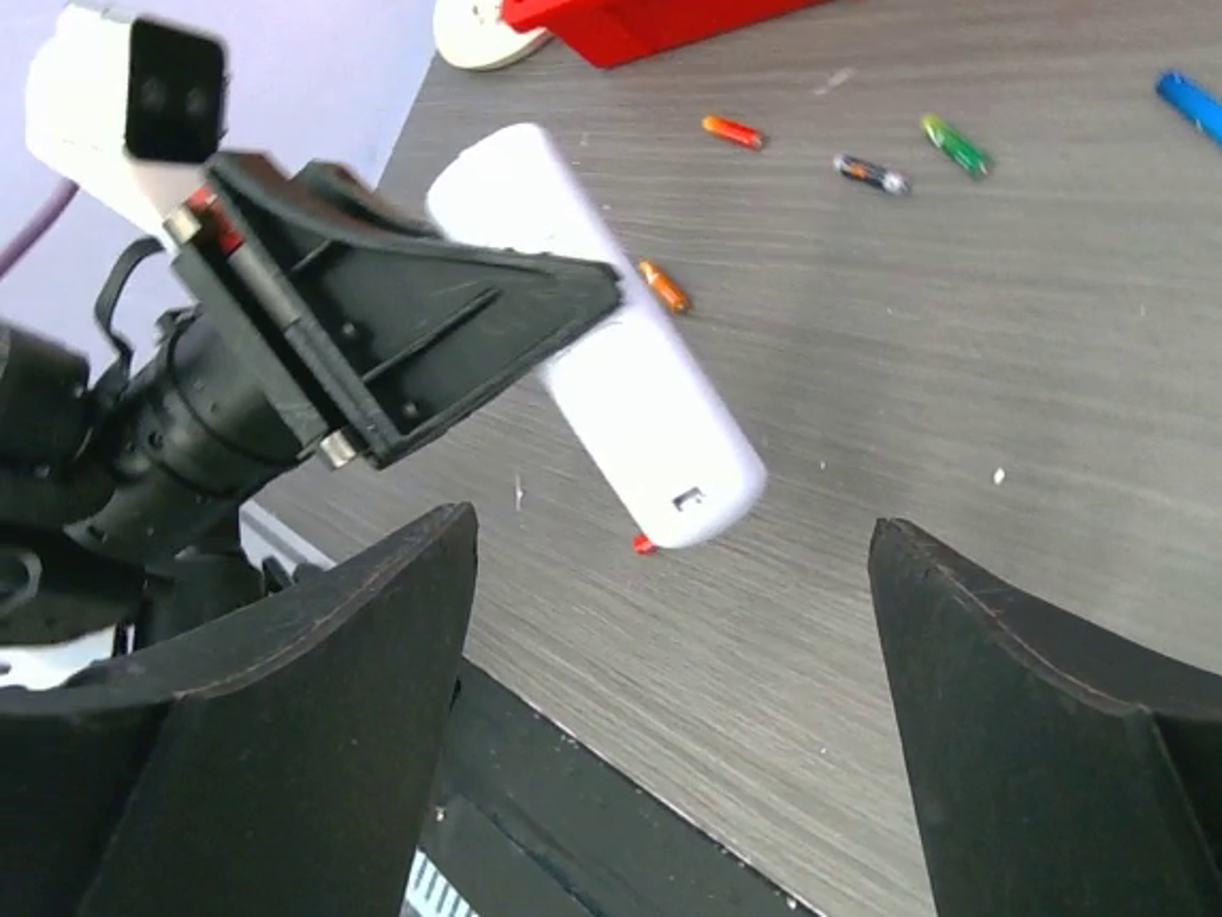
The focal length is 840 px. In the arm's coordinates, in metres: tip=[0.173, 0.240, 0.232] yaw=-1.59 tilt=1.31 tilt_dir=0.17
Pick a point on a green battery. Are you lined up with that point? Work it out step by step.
Green battery: pixel (945, 135)
Spot straight below the gripper: (1014, 653)
Gap right in the picture: about 0.006 m (as if seen from straight overhead; perspective puts the point's pixel left of the landing spot)
Gap up in the picture: about 0.229 m
Picture right, in the arm's axes = (cos(yaw), sin(yaw)) = (cos(-1.59), sin(-1.59)) = (-0.019, -1.000)
Picture up, in the arm's axes = (-sin(yaw), cos(yaw)) = (1.000, -0.019)
Move = gap right * picture right + gap up * picture up = 0.006 * (-0.019, -1.000) + 0.229 * (1.000, -0.019) = (0.229, -0.010) m
Goal = tip + move = (0.173, 0.240) + (0.229, -0.010) = (0.402, 0.230) m
Distance to move = sqrt(0.229^2 + (-0.010)^2) = 0.229 m
Lined up (within 0.02 m)? 0.229 >= 0.02, so no
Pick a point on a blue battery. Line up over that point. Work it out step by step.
Blue battery: pixel (1216, 120)
Spot straight below the gripper: (1014, 653)
Gap right in the picture: about 0.105 m
Gap up in the picture: about 0.188 m
Picture right, in the arm's axes = (cos(yaw), sin(yaw)) = (cos(-1.59), sin(-1.59)) = (-0.019, -1.000)
Picture up, in the arm's axes = (-sin(yaw), cos(yaw)) = (1.000, -0.019)
Move = gap right * picture right + gap up * picture up = 0.105 * (-0.019, -1.000) + 0.188 * (1.000, -0.019) = (0.186, -0.109) m
Goal = tip + move = (0.173, 0.240) + (0.186, -0.109) = (0.359, 0.131) m
Distance to move = sqrt(0.186^2 + (-0.109)^2) = 0.216 m
Lined up before the move (within 0.02 m)? 0.216 >= 0.02, so no
